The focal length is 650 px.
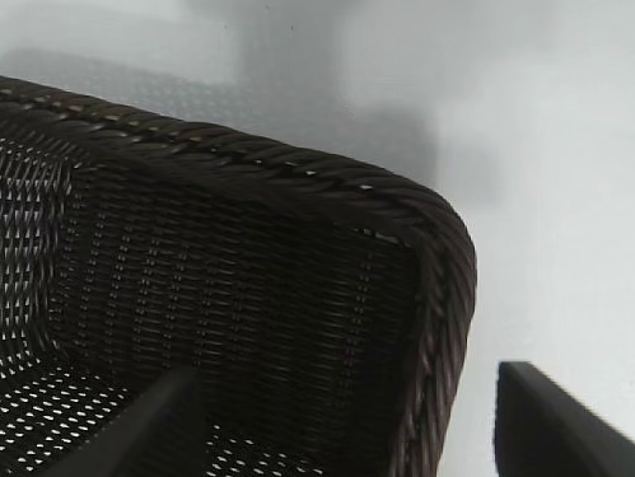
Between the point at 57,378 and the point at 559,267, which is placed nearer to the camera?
the point at 559,267

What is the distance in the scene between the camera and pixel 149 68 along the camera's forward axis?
1.199 ft

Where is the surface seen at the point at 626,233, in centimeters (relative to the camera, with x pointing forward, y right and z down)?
(27.9, 13.3, -0.2)

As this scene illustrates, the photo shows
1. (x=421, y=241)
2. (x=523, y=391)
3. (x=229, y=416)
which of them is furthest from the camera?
(x=229, y=416)

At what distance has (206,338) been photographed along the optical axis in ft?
1.136

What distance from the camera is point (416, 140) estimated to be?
0.312m

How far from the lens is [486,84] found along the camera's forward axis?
0.302 meters

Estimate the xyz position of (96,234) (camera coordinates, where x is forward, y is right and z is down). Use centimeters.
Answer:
(37.2, -12.4, -0.2)

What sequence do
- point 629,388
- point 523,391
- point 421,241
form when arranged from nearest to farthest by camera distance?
1. point 523,391
2. point 421,241
3. point 629,388

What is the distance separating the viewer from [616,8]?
28.4cm

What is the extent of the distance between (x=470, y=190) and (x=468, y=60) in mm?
61

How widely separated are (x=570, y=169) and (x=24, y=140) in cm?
27.0

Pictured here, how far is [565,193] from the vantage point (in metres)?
0.288

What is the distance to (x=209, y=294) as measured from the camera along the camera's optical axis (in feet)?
1.137

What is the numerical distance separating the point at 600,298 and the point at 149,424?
9.34 inches

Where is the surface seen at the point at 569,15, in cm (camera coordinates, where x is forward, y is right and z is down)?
(29.0, 11.2, -9.9)

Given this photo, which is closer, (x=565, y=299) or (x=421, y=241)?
(x=421, y=241)

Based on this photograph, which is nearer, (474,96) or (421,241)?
(421,241)

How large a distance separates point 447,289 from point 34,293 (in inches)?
10.55

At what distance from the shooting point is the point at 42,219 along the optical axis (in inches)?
14.76

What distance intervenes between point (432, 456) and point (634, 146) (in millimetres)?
163

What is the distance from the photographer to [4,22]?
0.403 m

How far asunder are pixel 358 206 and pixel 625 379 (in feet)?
0.489
